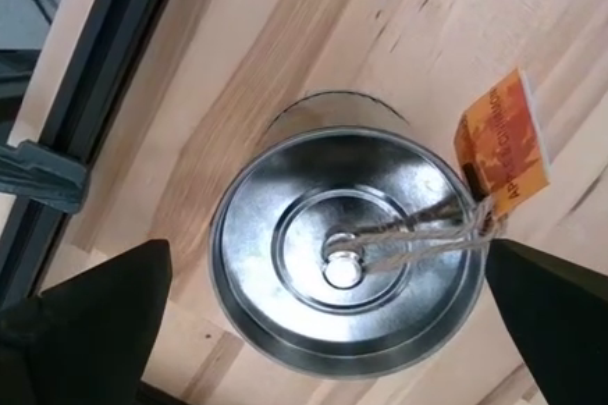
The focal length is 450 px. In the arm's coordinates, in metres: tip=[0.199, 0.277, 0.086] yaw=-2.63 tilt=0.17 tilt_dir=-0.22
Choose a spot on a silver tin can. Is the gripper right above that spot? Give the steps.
Silver tin can: at (340, 176)
Spot straight below the gripper: (336, 250)
Offset right in the image ~ 0.000 m
Offset up in the image ~ 0.019 m
Image right, in the arm's axes = (cos(yaw), sin(yaw)) = (cos(-2.63), sin(-2.63)) = (-0.872, -0.490)
Image up, in the arm's axes = (-sin(yaw), cos(yaw)) = (0.490, -0.872)
Move = offset right * image right + offset up * image up = 0.000 * (-0.872, -0.490) + 0.019 * (0.490, -0.872) = (0.009, -0.017) m
Target = tip + move = (0.199, 0.277) + (0.009, -0.017) = (0.208, 0.260) m
Distance to move = sqrt(0.009**2 + (-0.017)**2) = 0.019 m
Lined up (within 0.02 m)? 0.019 < 0.02, so yes
